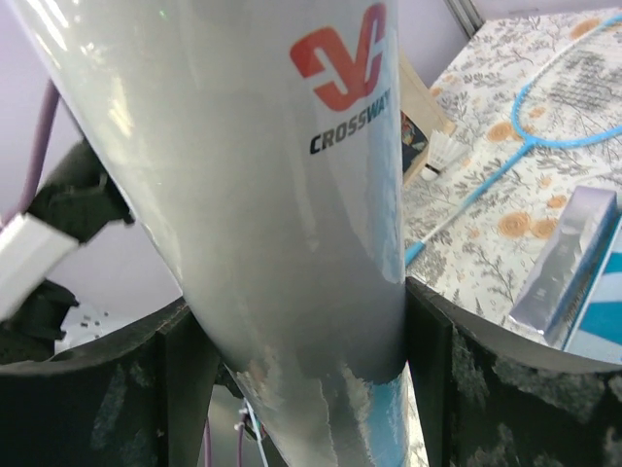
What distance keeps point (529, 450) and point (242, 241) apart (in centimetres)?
6.0

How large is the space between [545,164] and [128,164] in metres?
0.563

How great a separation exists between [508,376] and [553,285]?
369 mm

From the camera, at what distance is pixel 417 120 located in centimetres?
63.9

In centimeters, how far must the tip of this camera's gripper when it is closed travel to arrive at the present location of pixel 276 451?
50.9

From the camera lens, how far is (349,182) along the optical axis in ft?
0.217

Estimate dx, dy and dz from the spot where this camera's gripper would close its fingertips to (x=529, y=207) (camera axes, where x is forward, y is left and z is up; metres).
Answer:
(0.339, -0.279, 0.058)

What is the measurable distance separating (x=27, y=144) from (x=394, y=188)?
0.726m

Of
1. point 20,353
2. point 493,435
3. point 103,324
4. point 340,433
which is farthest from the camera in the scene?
point 103,324

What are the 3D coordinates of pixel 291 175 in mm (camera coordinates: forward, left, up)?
(61, 4, 10)

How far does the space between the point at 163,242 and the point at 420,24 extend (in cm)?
88.3

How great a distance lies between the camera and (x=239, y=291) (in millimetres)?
76

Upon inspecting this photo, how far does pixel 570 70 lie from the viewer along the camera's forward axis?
0.557 m

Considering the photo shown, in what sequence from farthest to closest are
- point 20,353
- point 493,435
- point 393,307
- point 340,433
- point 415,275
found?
1. point 415,275
2. point 20,353
3. point 340,433
4. point 393,307
5. point 493,435

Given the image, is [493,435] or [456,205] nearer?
[493,435]

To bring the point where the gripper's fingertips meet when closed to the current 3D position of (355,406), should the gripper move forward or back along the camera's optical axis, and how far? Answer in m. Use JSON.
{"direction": "back", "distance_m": 0.039}

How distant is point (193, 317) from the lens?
0.109 m

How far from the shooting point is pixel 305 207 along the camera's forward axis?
0.065 meters

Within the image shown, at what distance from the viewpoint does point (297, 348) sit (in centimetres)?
8.7

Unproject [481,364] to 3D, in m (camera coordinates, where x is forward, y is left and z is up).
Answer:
(0.077, -0.034, -0.026)

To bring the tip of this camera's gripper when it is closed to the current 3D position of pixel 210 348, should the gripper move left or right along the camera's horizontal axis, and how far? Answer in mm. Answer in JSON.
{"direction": "left", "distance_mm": 33}

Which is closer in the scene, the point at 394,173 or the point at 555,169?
the point at 394,173

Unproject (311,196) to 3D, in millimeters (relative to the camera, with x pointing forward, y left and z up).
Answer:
(64, 1, 7)

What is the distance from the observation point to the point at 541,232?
0.458 meters

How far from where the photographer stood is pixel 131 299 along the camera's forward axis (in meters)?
0.791

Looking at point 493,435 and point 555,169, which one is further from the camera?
point 555,169

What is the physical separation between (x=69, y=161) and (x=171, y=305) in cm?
28.4
